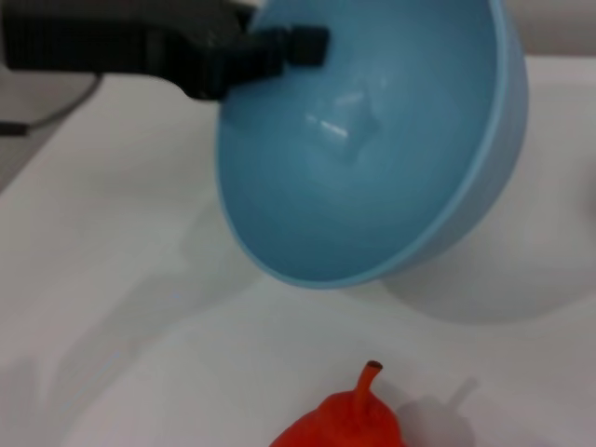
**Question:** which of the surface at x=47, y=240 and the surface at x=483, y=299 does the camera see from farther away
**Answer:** the surface at x=47, y=240

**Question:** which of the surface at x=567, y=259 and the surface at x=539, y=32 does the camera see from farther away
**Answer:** the surface at x=539, y=32

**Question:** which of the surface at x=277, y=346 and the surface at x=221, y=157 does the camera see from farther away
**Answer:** the surface at x=277, y=346

